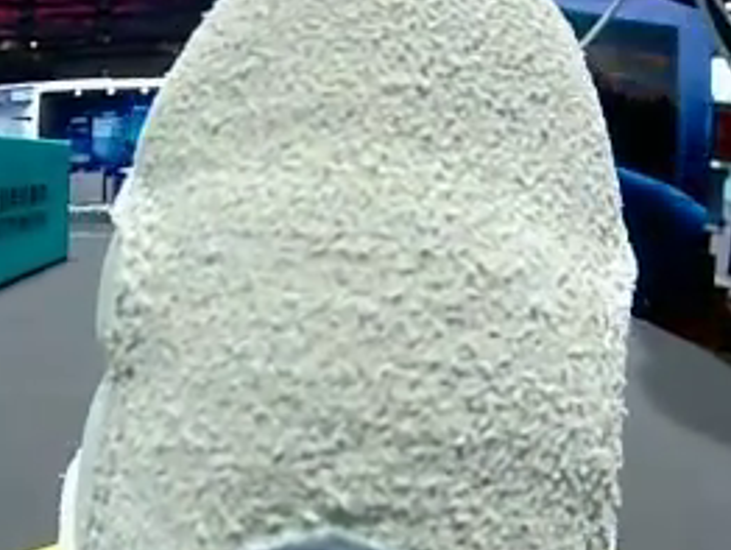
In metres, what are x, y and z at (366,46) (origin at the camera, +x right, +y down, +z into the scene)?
(0.000, -0.025, 0.061)

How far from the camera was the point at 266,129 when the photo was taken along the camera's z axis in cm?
6.1

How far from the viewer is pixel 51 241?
592 millimetres

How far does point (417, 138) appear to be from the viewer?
0.061 m

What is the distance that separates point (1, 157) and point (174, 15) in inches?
224.36

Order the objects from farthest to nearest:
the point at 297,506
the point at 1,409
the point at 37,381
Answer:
the point at 37,381 → the point at 1,409 → the point at 297,506

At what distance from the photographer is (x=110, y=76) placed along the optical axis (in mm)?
5259

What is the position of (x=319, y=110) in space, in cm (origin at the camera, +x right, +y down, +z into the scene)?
(-0.5, -1.8, 6.1)

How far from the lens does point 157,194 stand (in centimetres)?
6.2

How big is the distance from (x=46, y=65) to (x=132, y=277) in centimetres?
630.2

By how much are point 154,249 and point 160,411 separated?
0.056 feet

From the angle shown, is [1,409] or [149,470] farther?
[1,409]

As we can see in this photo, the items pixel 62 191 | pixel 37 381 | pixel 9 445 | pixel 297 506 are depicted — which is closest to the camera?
pixel 297 506

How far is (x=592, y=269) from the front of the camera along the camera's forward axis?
0.063 meters

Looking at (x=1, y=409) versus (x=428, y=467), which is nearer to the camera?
(x=428, y=467)

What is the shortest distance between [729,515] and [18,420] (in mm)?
293

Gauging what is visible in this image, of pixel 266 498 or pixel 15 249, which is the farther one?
pixel 15 249

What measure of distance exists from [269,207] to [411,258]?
0.050 ft

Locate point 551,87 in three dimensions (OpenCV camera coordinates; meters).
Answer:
(0.022, -0.022, 0.064)

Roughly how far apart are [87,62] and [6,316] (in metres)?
5.819

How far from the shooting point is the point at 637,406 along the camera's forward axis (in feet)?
0.965

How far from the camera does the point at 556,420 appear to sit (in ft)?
0.190

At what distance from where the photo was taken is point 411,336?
5.7cm
